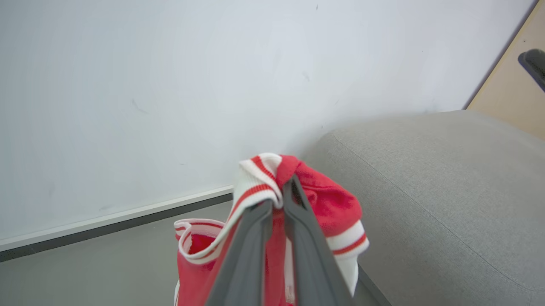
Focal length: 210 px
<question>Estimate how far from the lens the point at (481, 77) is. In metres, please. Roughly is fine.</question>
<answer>around 1.24 metres</answer>
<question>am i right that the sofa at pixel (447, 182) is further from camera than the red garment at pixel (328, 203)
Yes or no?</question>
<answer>yes</answer>
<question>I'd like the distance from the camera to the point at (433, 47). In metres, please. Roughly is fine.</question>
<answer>around 0.80 metres</answer>
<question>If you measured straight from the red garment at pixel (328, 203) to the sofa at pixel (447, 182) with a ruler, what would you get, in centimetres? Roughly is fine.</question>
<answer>around 48 centimetres</answer>
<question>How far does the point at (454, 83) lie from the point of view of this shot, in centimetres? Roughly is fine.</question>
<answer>around 109 centimetres</answer>
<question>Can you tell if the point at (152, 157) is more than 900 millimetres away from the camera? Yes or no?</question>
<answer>no</answer>
